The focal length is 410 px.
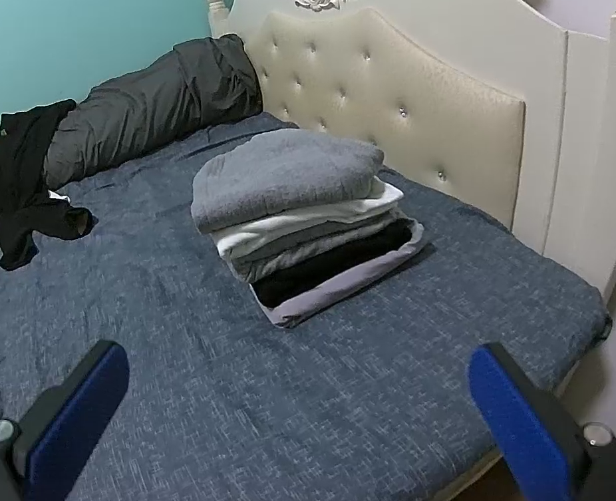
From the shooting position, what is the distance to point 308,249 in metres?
0.532

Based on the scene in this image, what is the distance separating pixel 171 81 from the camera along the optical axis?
112.0 cm

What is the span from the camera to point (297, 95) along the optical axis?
1.016 m

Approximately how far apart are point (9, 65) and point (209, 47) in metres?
0.734

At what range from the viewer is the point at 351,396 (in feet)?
1.410

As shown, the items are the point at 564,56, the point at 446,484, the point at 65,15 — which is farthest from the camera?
the point at 65,15

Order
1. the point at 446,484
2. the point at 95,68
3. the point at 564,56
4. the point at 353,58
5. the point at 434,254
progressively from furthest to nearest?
the point at 95,68 → the point at 353,58 → the point at 434,254 → the point at 564,56 → the point at 446,484

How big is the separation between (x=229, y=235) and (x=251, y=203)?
0.049 meters

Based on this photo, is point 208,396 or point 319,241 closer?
point 208,396

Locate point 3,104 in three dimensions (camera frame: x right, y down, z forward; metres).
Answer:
(-1.074, -0.495, 1.074)

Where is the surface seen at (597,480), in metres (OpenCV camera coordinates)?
(0.057, 0.046, 0.055)

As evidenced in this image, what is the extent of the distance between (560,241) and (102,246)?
85.2cm

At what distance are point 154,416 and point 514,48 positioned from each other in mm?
678

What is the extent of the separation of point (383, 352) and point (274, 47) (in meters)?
0.886

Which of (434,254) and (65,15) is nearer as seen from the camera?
(434,254)

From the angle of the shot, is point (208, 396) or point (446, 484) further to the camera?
point (208, 396)

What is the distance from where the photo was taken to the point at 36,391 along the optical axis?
1.562 ft

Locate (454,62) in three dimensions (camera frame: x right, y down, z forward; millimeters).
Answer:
(237, -298, 576)

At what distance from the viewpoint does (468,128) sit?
1.955 ft

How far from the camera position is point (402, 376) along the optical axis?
1.439 feet

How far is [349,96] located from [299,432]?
2.237ft

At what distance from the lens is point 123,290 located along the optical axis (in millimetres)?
657

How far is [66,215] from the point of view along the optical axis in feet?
2.756
